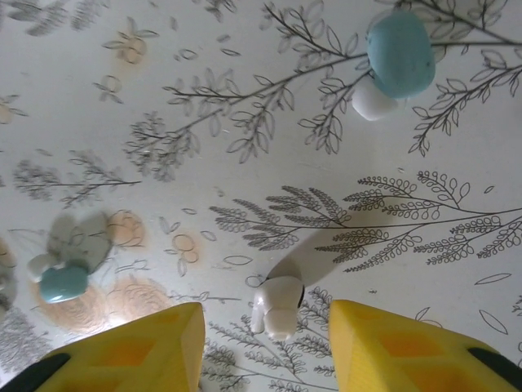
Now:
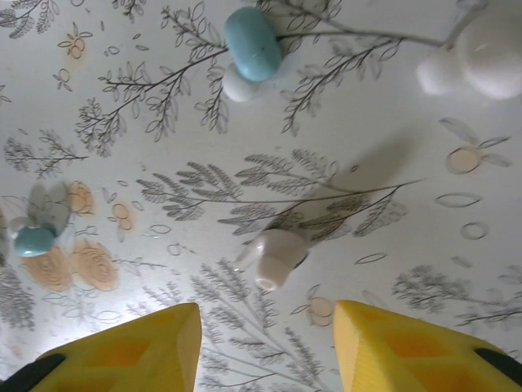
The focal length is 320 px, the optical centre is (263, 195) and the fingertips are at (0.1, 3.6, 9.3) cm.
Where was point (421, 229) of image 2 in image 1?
out of view
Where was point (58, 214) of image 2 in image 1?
[93, 248]
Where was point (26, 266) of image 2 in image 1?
[42, 309]
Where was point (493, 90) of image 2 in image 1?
out of view
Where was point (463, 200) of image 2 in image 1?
out of view
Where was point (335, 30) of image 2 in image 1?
[491, 40]
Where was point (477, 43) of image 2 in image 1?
out of view
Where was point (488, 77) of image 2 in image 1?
out of view
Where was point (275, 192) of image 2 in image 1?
[390, 216]
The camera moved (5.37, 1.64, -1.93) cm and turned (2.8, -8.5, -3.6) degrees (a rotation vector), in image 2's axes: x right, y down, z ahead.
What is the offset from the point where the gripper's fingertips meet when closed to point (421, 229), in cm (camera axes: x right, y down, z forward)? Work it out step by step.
In image 1: out of view, so can't triangulate
Depth ≈ 10.4 cm
Right of the camera = (x - centre x) · depth / focal length = (421 - 263) · 10.4 / 320 = 5.1 cm
Down from the camera = (y - centre y) · depth / focal length = (229 - 195) · 10.4 / 320 = 1.1 cm
Offset = (right, down, depth) - fingertips = (5.1, 1.1, 10.4) - (0.1, 3.6, 9.3) = (5.0, -2.5, 1.1) cm
Between the fingers? no
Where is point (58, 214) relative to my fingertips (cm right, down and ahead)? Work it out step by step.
In image 1: (93, 248)
Lens distortion: small
With the camera's turn undone = (93, 248) rotated by (-2.8, 8.5, 3.6) degrees = (145, 251)
Disparity in x = 145 - 58 = 87 px
Pixels from centre = 145 - 263 = -118 px
Depth = (focal length · move right - pixels from centre · move ahead) / disparity = (320 · 5.37 - (-118) · (-1.93)) / 87 = (1718.4 - 227.74) / 87 = 1490.66 / 87 = 17.1 cm
Right of the camera = (x - centre x) · depth / focal length = (58 - 263) · 17.1 / 320 = -11.0 cm
Down from the camera = (y - centre y) · depth / focal length = (214 - 195) · 17.1 / 320 = 1.0 cm
Offset = (right, down, depth) - fingertips = (-11.0, 1.0, 17.1) - (0.1, 3.6, 9.3) = (-11.1, -2.6, 7.8) cm
Between the fingers? no
